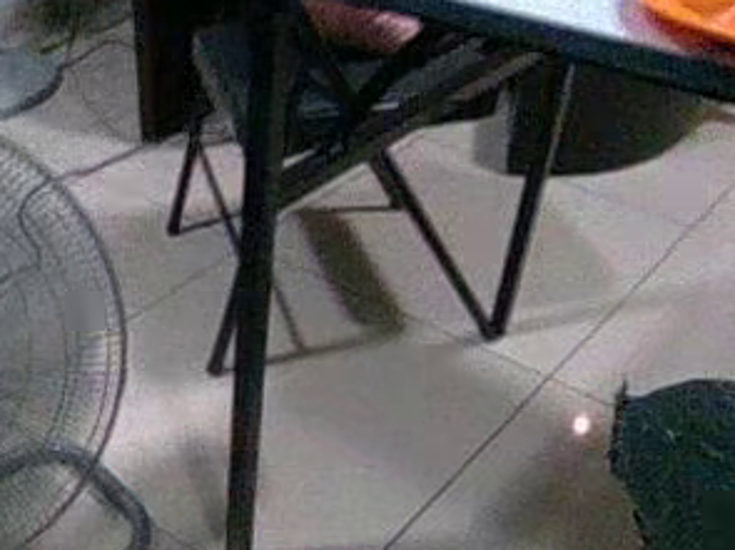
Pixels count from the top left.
Depth to the point at (x=489, y=481), please. (Unit: mm) Format: JSON
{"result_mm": 1158}
Depth to the point at (x=250, y=526), please. (Unit: mm) Format: JSON
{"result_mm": 981}
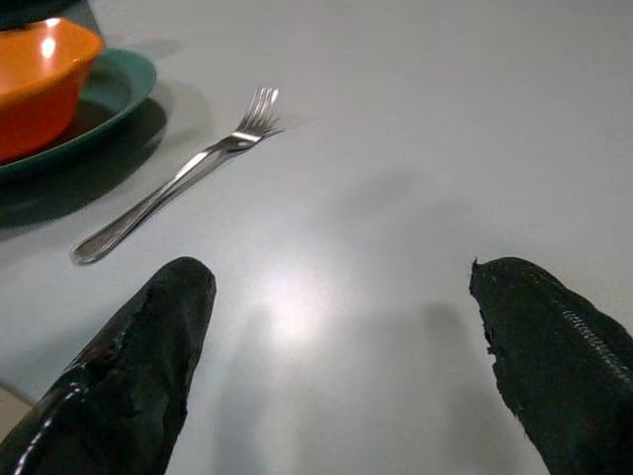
Depth to the point at (x=400, y=181), please. (Unit: mm) Format: JSON
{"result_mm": 203}
Depth to the point at (x=353, y=427), please. (Unit: mm) Format: JSON
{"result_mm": 127}
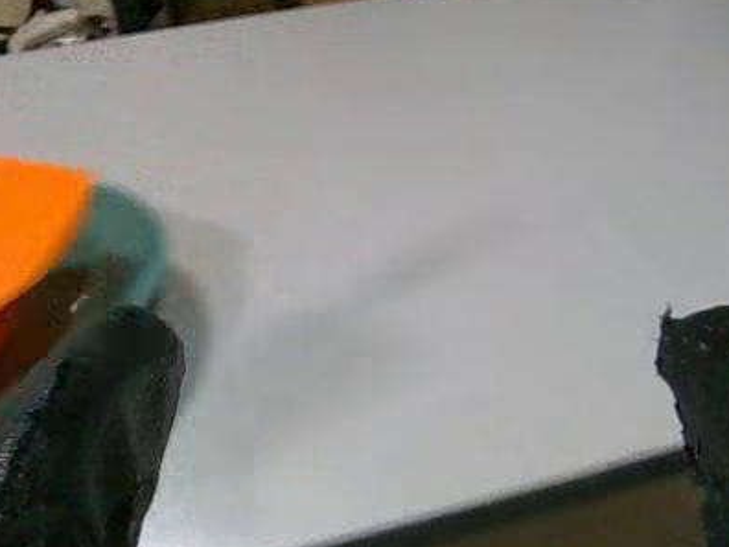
Depth to the point at (x=356, y=304), please. (Unit: mm) Format: JSON
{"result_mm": 333}
Depth to the point at (x=225, y=319), please. (Unit: mm) Format: JSON
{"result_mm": 328}
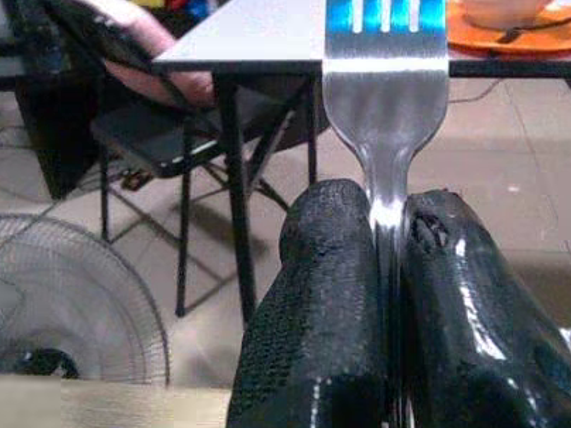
Depth to the point at (x=505, y=27), please. (Unit: mm) Format: JSON
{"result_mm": 642}
Depth to the point at (x=142, y=329), please. (Unit: mm) Format: JSON
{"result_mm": 845}
